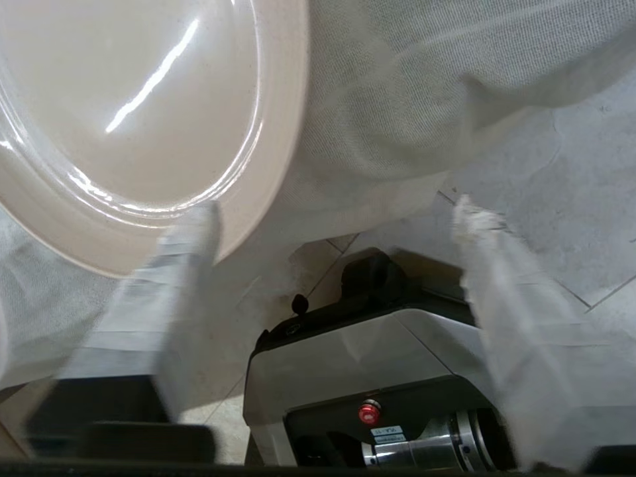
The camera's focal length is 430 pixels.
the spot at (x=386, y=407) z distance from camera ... 51.6 cm
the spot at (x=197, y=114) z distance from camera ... 17.4 cm
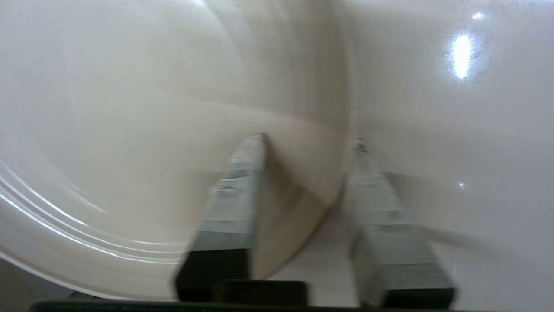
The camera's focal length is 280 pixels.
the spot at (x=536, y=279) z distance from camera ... 14.5 cm
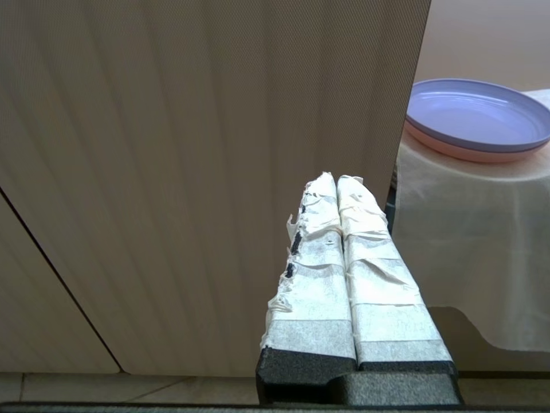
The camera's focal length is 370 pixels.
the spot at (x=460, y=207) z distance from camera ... 40.3 cm
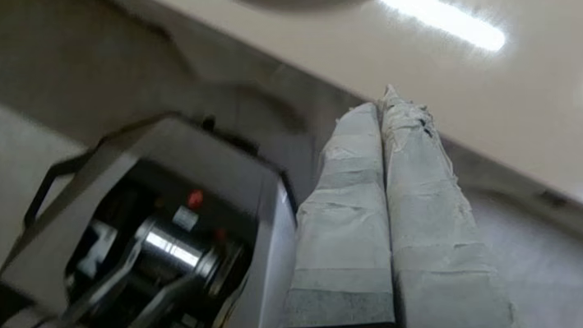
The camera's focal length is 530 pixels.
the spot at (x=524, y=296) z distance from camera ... 115.9 cm
